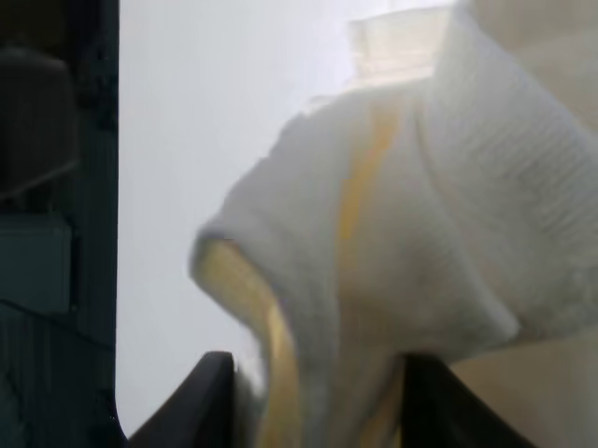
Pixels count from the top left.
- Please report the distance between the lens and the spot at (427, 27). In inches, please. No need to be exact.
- 7 in
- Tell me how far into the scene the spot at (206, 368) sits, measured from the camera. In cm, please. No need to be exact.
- 11 cm
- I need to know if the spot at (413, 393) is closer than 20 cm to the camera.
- Yep
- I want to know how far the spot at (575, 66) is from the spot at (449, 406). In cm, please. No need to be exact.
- 9 cm
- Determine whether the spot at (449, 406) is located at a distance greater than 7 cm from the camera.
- Yep
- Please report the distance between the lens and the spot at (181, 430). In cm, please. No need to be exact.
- 9 cm
